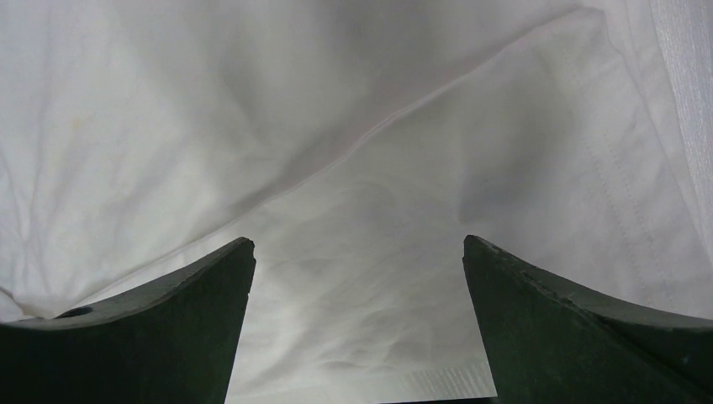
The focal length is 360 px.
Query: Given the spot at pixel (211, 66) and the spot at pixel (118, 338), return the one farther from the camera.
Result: spot at pixel (211, 66)
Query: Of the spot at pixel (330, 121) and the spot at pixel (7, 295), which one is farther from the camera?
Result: spot at pixel (7, 295)
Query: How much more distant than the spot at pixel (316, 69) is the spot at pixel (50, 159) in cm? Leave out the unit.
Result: 7.4
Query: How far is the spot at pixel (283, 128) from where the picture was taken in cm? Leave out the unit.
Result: 16.7
